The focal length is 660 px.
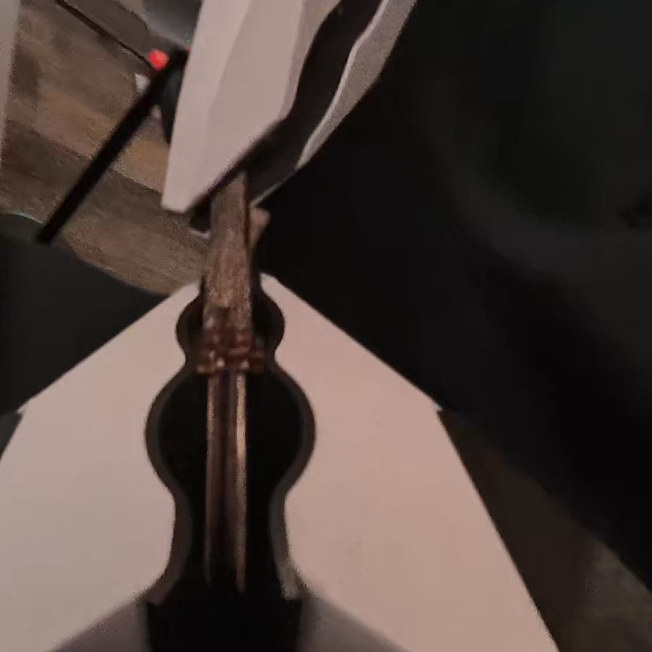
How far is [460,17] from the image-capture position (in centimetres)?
27.7

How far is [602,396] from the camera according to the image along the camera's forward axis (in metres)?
0.203

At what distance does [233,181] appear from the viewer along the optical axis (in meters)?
0.127

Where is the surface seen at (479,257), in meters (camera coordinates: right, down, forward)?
(0.050, -0.023, 0.241)

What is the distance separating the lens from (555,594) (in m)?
0.072

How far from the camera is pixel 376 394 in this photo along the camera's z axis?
0.328ft

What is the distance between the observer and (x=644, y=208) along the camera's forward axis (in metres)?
0.218

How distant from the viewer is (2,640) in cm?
6.0

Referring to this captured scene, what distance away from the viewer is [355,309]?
0.266 metres

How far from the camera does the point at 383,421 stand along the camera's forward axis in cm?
9.4

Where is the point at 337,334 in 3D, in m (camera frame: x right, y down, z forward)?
(0.001, 0.002, 0.113)
